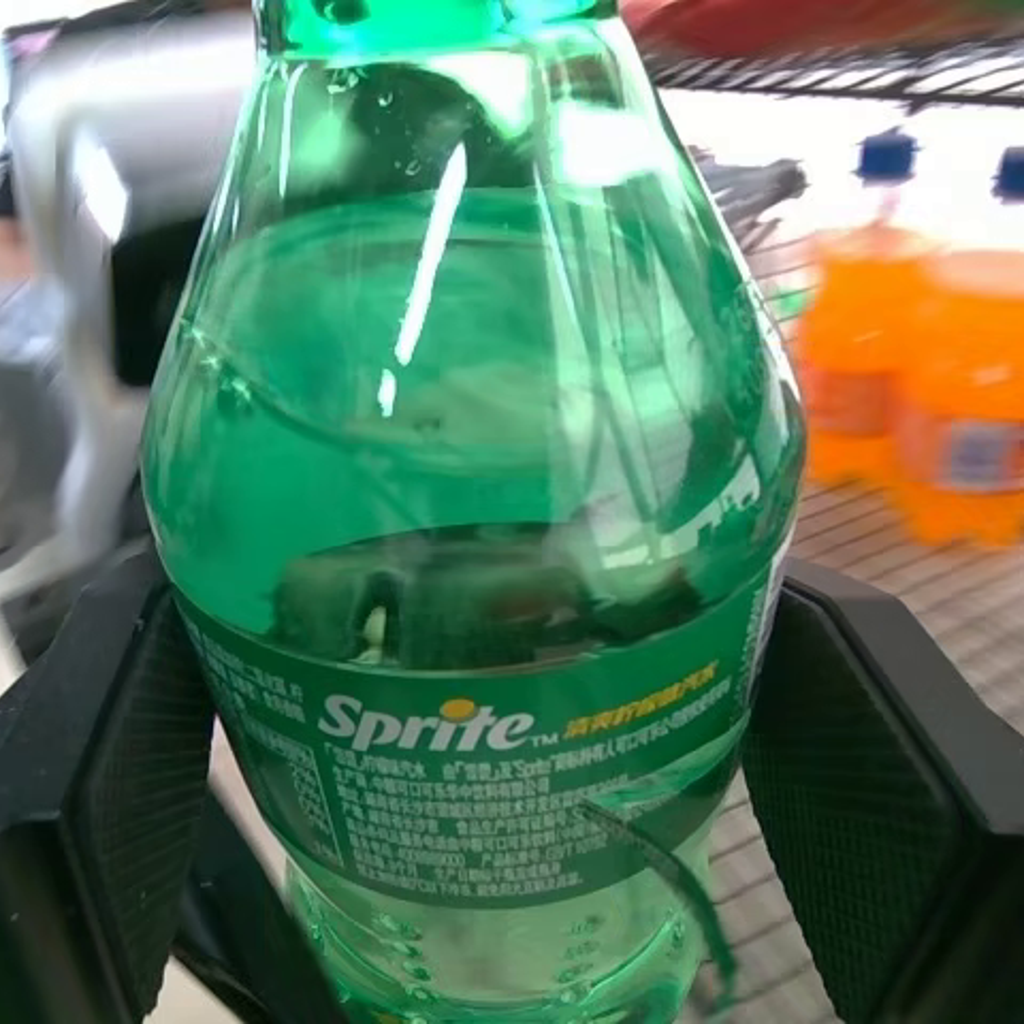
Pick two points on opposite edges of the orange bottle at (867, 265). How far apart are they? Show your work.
Real span ≈ 15.4 cm
Endpoints: (832, 482), (890, 133)
Span in the image = sqrt((890 - 832)^2 + (482 - 133)^2) = 354 px
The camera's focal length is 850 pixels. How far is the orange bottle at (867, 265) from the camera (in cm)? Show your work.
Depth = focal length * real span / span in the image = 850 * 15.4 / 354 = 37.0 cm
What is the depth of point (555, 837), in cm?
6.8
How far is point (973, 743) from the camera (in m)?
0.062
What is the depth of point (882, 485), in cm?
38.3
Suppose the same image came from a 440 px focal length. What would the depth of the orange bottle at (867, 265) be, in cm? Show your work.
Depth = focal length * real span / span in the image = 440 * 15.4 / 354 = 19.1 cm
